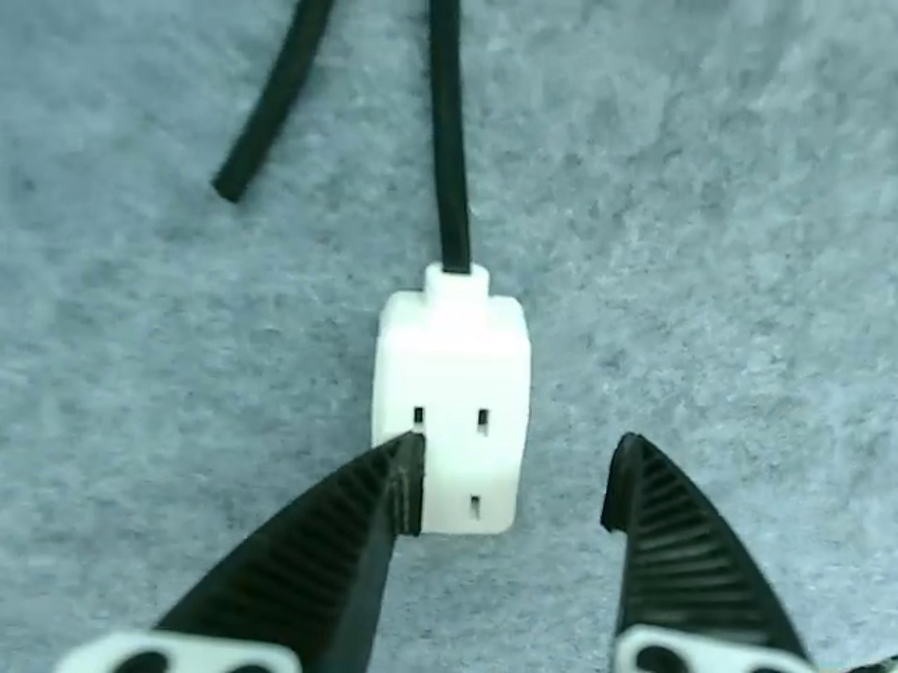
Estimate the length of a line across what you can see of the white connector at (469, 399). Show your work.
Physical span ~ 3.1 cm
Edge pixels: (373, 394), (528, 403)
Span in the image = sqrt((528 - 373)**2 + (403 - 394)**2) = 155 px
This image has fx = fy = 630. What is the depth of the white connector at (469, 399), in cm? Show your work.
Depth = focal length * physical span / span in the image = 630 * 3.1 / 155 = 12.6 cm
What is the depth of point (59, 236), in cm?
11.2
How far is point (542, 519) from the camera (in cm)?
16.8
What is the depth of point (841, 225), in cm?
12.8
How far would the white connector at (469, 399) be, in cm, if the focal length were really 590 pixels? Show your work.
Depth = focal length * physical span / span in the image = 590 * 3.1 / 155 = 11.8 cm
